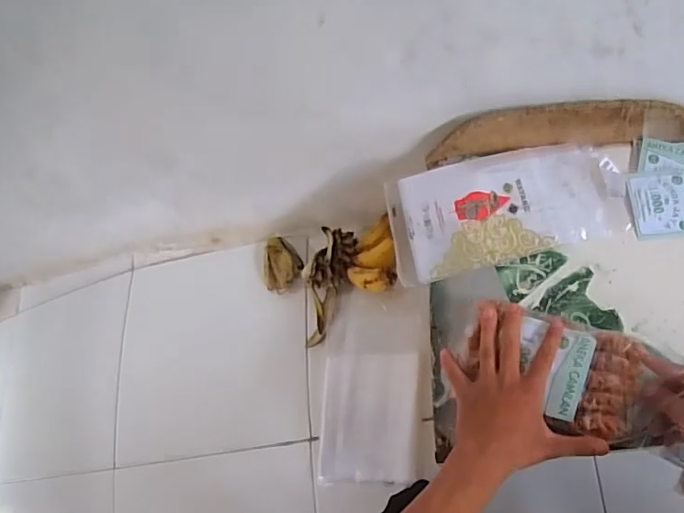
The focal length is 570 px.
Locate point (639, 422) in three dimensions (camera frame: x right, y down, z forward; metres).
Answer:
(0.285, 0.157, 0.471)

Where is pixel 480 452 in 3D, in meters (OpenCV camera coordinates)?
(0.115, 0.167, 0.448)

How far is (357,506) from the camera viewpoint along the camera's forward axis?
2.349 ft

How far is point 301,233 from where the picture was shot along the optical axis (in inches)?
39.21

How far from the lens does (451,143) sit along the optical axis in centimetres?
71.8

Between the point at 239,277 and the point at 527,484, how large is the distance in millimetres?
601

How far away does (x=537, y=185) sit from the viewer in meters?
0.654

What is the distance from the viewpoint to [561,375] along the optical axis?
0.512 metres

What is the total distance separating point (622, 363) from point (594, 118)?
1.066ft

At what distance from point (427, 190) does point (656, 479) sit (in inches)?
18.86

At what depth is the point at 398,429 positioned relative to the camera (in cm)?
74.0

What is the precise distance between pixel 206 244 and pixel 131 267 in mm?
182

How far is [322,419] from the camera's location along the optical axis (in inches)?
31.70

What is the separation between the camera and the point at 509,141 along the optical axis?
70.0 centimetres

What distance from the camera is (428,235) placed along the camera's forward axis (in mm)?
671

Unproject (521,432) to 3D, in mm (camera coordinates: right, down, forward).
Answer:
(161, 160, 476)
